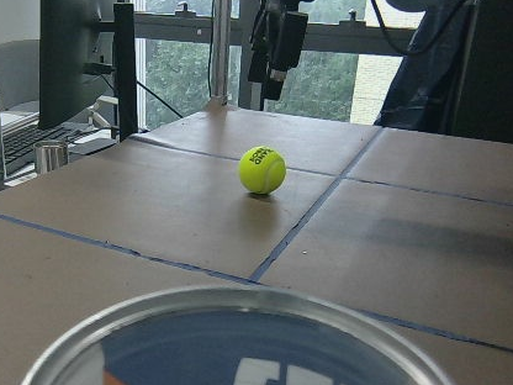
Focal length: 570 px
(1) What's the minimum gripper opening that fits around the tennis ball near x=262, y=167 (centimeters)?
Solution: The tennis ball near x=262, y=167: about 6.6 centimeters.
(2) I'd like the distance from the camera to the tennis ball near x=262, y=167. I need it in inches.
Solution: The tennis ball near x=262, y=167 sits about 30.8 inches away.
